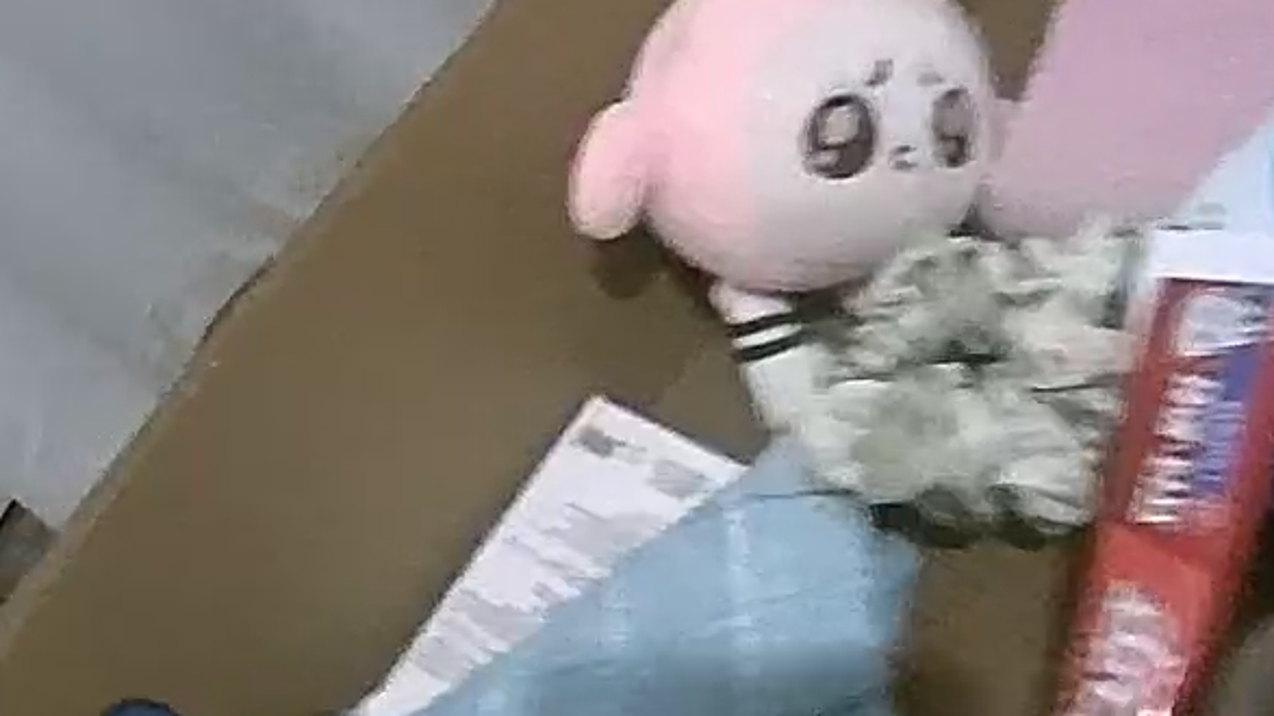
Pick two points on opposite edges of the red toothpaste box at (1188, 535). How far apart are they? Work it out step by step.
Actual size ≈ 3.3 cm
Edge pixels: (1094, 515), (1256, 550)
Size in pixels = √((1256 - 1094)² + (550 - 515)²) = 166 px
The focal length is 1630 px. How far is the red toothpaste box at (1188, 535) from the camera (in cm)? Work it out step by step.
Distance from the camera = focal length × actual size / size in pixels = 1630 × 3.3 / 166 = 32.4 cm
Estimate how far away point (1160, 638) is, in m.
0.308
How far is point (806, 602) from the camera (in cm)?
34.1
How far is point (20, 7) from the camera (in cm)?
105.2
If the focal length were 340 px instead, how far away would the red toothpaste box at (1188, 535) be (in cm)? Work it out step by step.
Distance from the camera = focal length × actual size / size in pixels = 340 × 3.3 / 166 = 6.8 cm
